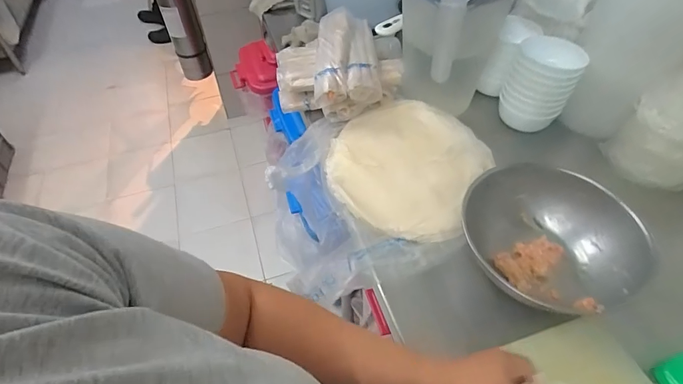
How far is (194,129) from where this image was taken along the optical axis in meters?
2.249

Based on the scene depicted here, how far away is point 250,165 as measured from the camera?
1998mm

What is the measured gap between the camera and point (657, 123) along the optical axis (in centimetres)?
59.1

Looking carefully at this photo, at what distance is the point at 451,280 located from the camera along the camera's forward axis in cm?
55.5

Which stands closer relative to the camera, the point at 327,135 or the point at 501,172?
the point at 501,172

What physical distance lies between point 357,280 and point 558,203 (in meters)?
0.324

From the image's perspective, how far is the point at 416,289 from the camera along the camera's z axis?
0.552 metres

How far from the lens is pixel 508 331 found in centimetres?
51.4

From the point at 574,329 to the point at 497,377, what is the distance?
0.586 feet

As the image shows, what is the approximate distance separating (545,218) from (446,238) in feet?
0.503

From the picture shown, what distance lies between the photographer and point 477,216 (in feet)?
1.967

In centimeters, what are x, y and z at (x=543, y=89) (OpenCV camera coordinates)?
(34.8, -17.9, 68.4)

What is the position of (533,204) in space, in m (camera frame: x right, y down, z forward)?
(0.288, 0.017, 0.606)

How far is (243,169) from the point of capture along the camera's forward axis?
2039 millimetres

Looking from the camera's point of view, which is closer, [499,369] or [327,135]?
[499,369]

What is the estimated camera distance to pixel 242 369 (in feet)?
0.713

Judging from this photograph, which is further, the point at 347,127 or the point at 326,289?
the point at 347,127

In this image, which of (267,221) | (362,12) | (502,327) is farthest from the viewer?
(267,221)

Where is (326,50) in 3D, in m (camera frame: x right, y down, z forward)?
(-0.031, -0.277, 0.743)

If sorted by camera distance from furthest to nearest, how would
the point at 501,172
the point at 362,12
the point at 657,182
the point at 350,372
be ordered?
1. the point at 362,12
2. the point at 657,182
3. the point at 501,172
4. the point at 350,372

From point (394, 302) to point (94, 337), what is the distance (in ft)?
1.398

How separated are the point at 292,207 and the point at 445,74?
0.540m

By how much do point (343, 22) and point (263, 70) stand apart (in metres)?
0.769
